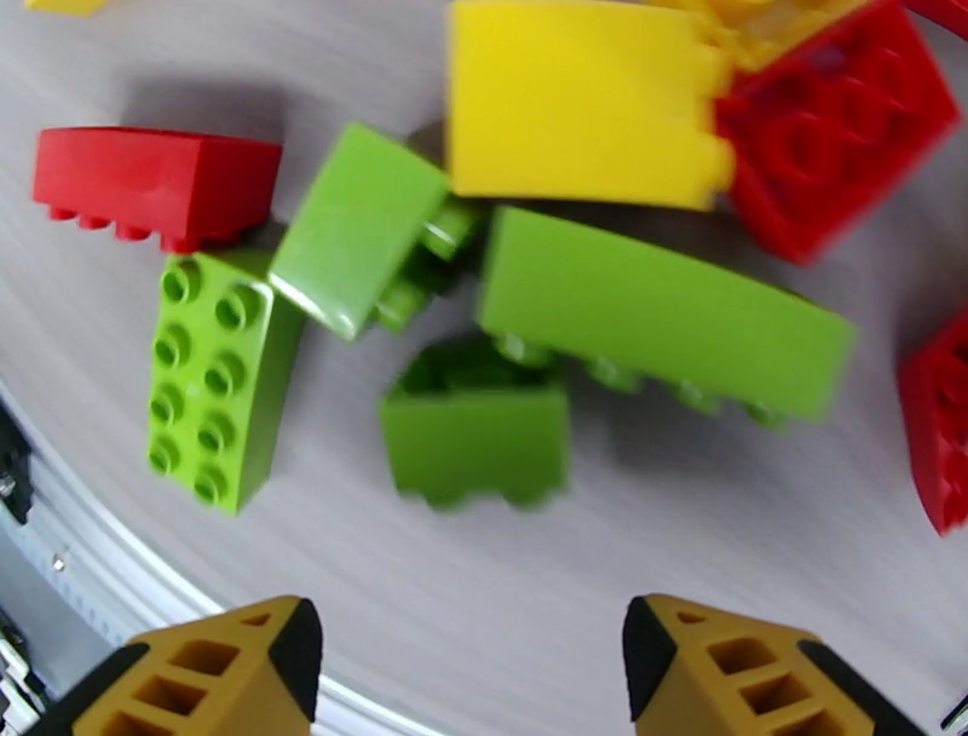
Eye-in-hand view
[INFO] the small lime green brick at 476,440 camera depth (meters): 0.08
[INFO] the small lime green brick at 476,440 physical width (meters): 0.03
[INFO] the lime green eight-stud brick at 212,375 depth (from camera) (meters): 0.10
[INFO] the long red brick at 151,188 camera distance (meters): 0.08
